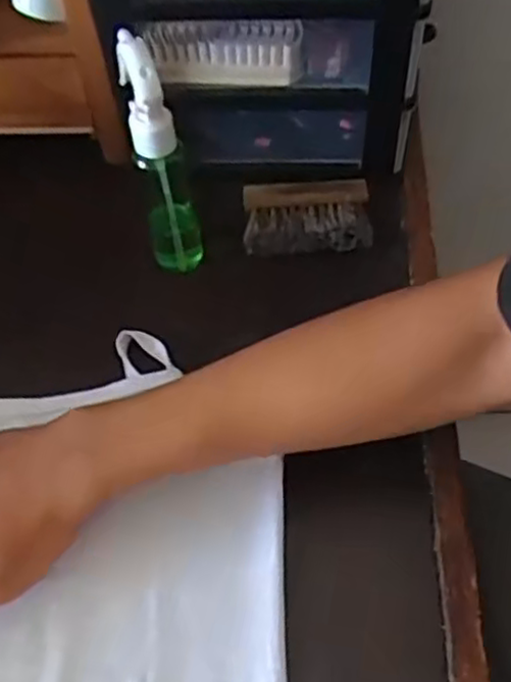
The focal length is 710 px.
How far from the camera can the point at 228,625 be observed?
394 millimetres

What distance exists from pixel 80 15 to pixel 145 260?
163mm

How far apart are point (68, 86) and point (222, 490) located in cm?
33.3

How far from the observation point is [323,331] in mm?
402

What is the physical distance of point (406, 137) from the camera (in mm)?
569

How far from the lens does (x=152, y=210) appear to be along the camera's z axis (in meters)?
0.531

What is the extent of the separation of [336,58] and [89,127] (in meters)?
0.201

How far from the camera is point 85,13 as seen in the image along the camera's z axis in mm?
516

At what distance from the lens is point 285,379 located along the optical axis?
0.397m

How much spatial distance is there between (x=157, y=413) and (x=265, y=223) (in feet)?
0.652

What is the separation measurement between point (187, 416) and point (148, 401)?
0.079ft

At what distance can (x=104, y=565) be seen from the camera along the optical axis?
1.365ft

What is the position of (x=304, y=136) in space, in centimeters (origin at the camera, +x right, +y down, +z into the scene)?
(4.0, -15.7, 60.2)

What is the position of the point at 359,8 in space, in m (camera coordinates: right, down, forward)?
(0.067, -0.206, 0.491)

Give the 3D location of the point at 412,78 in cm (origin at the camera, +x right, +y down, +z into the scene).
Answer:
(11.2, -17.9, 53.3)

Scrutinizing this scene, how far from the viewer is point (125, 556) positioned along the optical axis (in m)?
0.419

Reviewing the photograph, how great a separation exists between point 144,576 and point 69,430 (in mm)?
100

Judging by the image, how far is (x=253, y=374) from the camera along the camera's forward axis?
1.306 feet
